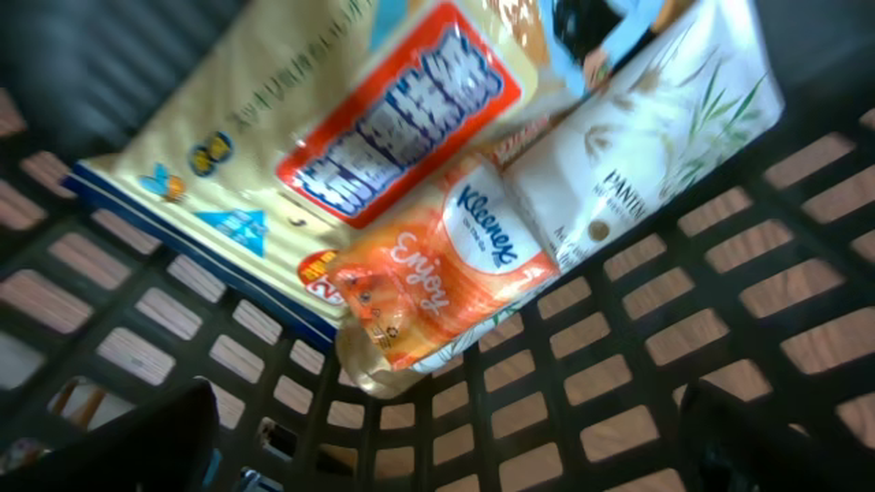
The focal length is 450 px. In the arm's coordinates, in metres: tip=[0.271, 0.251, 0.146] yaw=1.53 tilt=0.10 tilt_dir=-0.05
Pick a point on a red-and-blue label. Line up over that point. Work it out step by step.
Red-and-blue label: pixel (442, 88)
Spot straight below the gripper: (437, 231)
Offset right in the picture: about 0.000 m
Offset up in the picture: about 0.045 m
Picture right, in the arm's axes = (cos(yaw), sin(yaw)) = (cos(1.53), sin(1.53)) = (0.041, 0.999)
Picture up, in the arm's axes = (-sin(yaw), cos(yaw)) = (-0.999, 0.041)
Move = offset right * picture right + offset up * picture up = 0.000 * (0.041, 0.999) + 0.045 * (-0.999, 0.041) = (-0.045, 0.002) m
Goal = tip + move = (0.271, 0.251) + (-0.045, 0.002) = (0.226, 0.253) m
Distance to move = sqrt((-0.045)^2 + 0.002^2) = 0.045 m
Already lined up (within 0.02 m)? 0.045 >= 0.02, so no
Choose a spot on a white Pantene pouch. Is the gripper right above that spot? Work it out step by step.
White Pantene pouch: pixel (691, 101)
Spot straight below the gripper: (437, 231)
Offset right in the picture: about 0.093 m
Offset up in the picture: about 0.040 m
Picture right, in the arm's axes = (cos(yaw), sin(yaw)) = (cos(1.53), sin(1.53)) = (0.041, 0.999)
Picture up, in the arm's axes = (-sin(yaw), cos(yaw)) = (-0.999, 0.041)
Move = offset right * picture right + offset up * picture up = 0.093 * (0.041, 0.999) + 0.040 * (-0.999, 0.041) = (-0.036, 0.095) m
Goal = tip + move = (0.271, 0.251) + (-0.036, 0.095) = (0.235, 0.346) m
Distance to move = sqrt((-0.036)^2 + 0.095^2) = 0.102 m
Lined up (within 0.02 m)? 0.102 >= 0.02, so no
